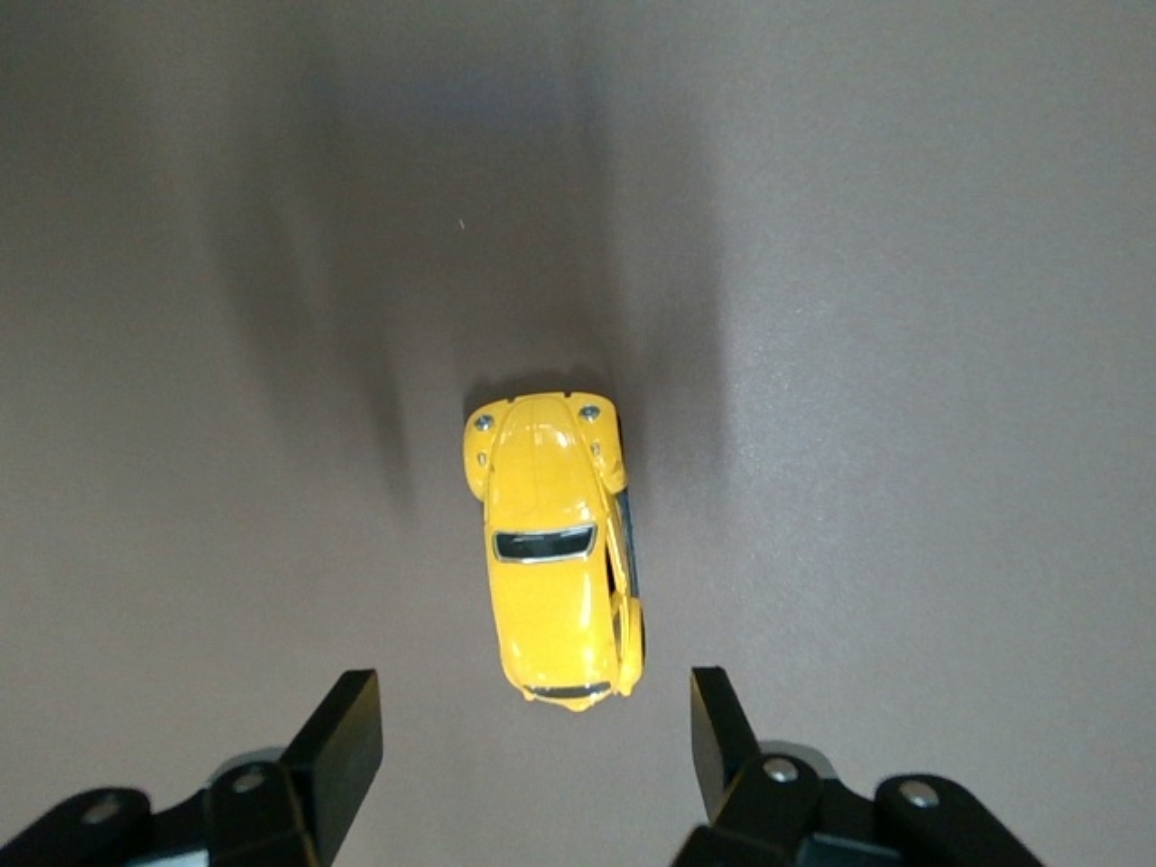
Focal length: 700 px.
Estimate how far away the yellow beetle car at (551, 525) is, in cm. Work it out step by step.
Real size ≈ 9.6 cm
Opposite edges: (535, 393), (575, 711)
Apparent size = √((575 - 535)² + (711 - 393)²) = 321 px
Depth = focal length · real size / apparent size = 700 · 9.6 / 321 = 20.9 cm
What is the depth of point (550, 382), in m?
0.217
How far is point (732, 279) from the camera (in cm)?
20.3
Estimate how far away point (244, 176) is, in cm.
20.8
